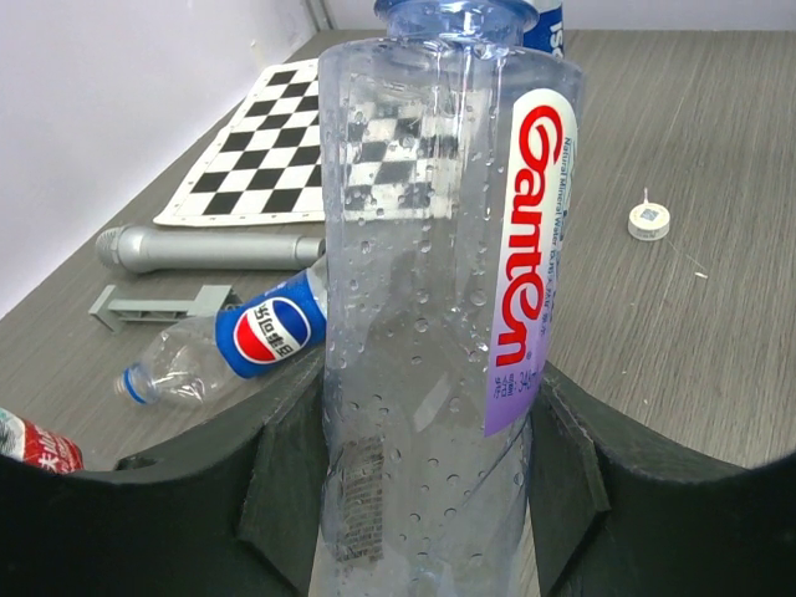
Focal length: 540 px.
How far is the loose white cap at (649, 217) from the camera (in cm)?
41.7
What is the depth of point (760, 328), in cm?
34.2
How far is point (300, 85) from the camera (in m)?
0.714
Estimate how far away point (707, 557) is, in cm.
5.3
